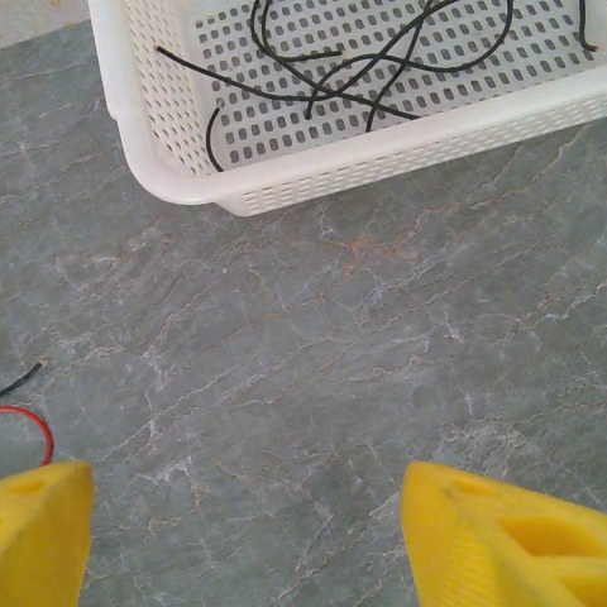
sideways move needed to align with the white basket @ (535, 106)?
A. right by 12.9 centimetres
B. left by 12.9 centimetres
A. right by 12.9 centimetres
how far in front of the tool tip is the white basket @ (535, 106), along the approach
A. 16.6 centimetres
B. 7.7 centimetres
A. 16.6 centimetres
